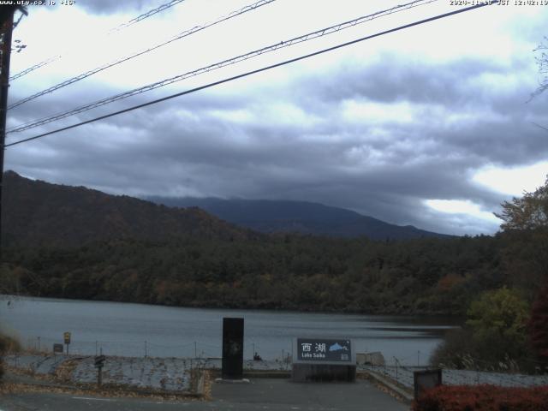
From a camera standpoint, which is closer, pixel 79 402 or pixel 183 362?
pixel 79 402

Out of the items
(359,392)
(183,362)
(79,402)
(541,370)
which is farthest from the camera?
(541,370)

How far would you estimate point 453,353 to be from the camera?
4312cm

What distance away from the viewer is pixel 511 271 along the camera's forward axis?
46.5 m

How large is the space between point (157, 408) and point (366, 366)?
11919mm

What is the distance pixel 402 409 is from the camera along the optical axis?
58.1 ft

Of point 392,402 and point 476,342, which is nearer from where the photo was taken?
point 392,402

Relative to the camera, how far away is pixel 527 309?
145 feet

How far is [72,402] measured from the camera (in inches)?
658

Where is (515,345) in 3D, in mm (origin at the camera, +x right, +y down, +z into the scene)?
(14688, 8501, 42594)

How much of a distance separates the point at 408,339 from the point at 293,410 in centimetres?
5093

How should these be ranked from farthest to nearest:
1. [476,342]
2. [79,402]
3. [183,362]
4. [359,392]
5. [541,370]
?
1. [476,342]
2. [541,370]
3. [183,362]
4. [359,392]
5. [79,402]

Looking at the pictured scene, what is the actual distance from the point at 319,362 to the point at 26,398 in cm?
952

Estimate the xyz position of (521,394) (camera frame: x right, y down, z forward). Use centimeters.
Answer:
(401, 306, 1136)

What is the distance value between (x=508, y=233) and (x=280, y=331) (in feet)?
90.1

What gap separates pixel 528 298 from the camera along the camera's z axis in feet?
148

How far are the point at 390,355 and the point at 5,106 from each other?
35689mm

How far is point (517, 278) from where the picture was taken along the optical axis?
45781 mm

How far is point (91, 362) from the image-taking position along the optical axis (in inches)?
1001

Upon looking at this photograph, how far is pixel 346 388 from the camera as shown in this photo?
2166 centimetres

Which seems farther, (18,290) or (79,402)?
(18,290)

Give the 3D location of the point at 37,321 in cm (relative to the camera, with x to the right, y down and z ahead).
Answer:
(-2561, 1255, 7588)

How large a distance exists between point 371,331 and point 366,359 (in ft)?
143
